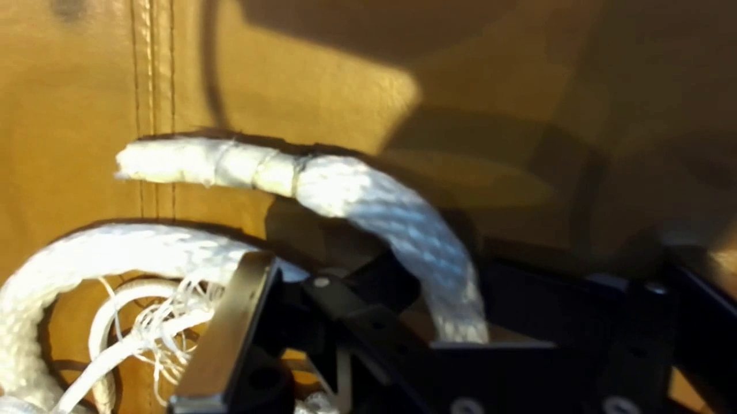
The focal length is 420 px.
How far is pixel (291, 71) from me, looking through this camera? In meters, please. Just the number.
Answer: 0.126
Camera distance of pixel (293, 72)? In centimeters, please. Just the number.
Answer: 12.5
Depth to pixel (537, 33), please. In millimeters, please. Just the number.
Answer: 116
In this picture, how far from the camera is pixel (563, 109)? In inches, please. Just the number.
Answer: 4.9
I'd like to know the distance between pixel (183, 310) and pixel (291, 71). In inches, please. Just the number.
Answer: 3.8
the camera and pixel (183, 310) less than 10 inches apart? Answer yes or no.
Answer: Yes
